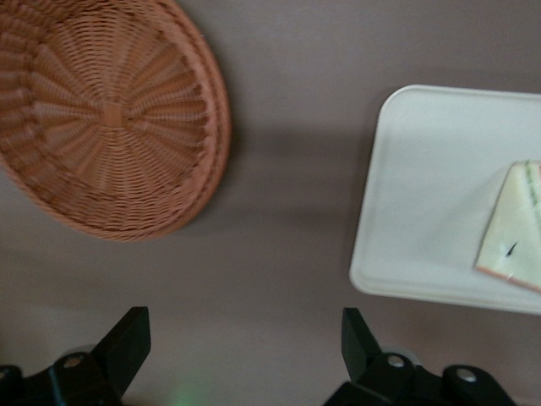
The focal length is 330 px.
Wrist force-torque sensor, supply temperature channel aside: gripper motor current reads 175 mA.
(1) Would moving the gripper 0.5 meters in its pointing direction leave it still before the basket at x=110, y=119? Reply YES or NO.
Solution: NO
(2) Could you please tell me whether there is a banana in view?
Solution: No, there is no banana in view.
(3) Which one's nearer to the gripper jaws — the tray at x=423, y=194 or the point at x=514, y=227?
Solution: the tray
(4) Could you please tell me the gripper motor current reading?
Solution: 175 mA
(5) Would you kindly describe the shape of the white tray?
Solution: It is rectangular with rounded corners.
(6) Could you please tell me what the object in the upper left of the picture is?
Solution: It is a woven wicker basket.
